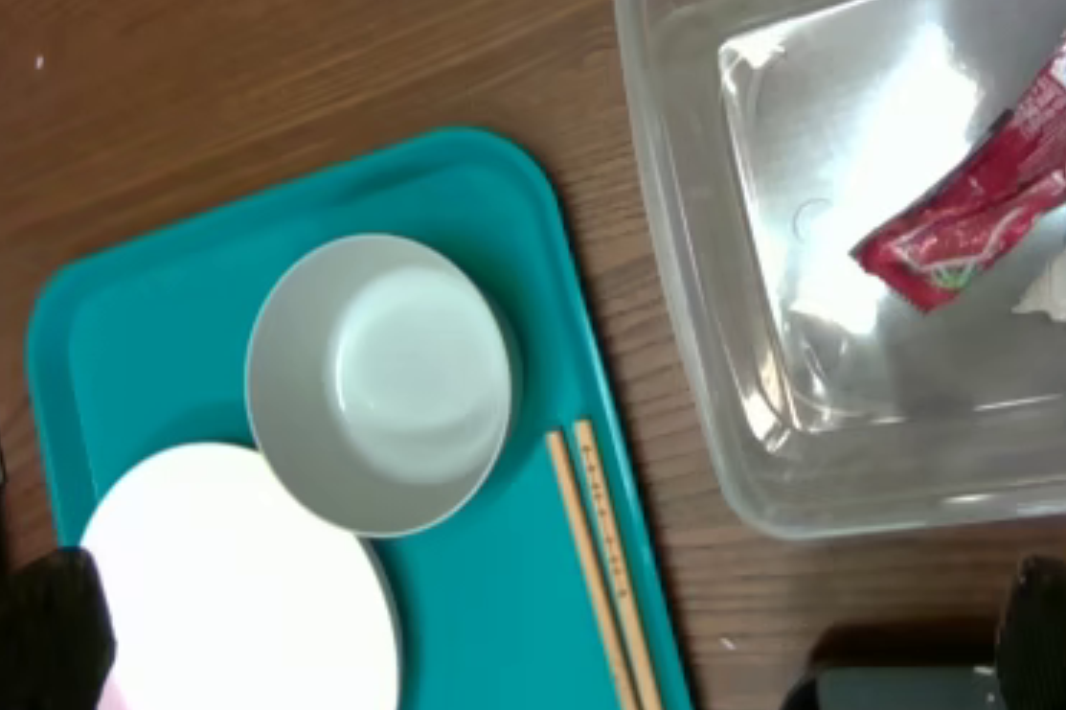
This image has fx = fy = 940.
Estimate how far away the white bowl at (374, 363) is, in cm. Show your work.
Physical size ~ 12.3 cm
Edge pixels: (380, 237), (380, 536)
Size in pixels = 536 - 237 = 299 px
Distance from the camera = focal length * physical size / size in pixels = 940 * 12.3 / 299 = 38.7 cm
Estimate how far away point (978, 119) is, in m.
0.34
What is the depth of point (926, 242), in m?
0.33
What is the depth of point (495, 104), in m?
0.41
